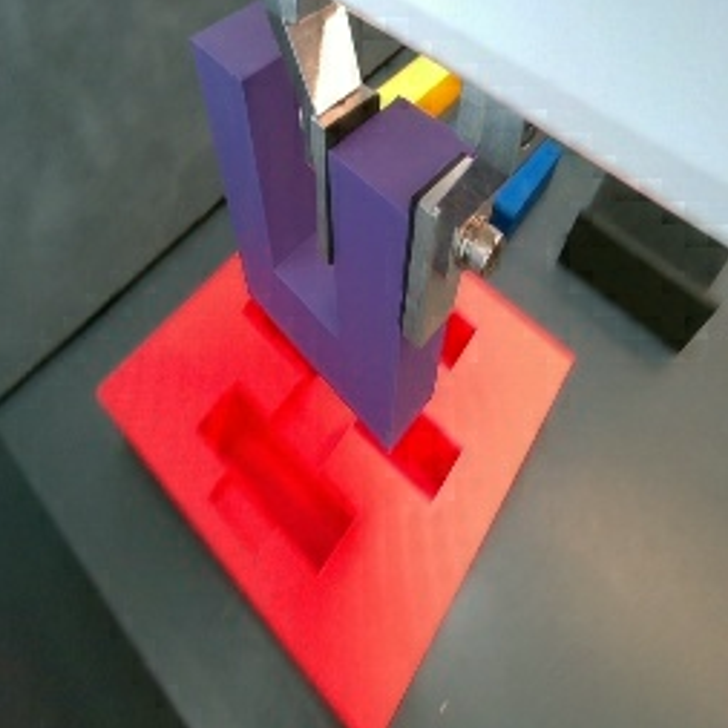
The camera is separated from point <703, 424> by 367 millimeters.
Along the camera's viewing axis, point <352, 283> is 150 millimeters out.
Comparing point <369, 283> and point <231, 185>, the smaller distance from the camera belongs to point <369, 283>.
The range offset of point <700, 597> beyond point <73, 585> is 44 millimeters.
